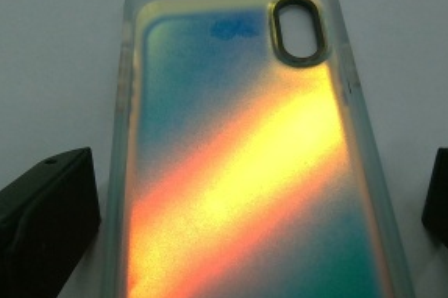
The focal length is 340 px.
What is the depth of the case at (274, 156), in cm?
10.5
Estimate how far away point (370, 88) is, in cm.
11.3
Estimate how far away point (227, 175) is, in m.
0.101
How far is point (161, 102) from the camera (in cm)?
11.2
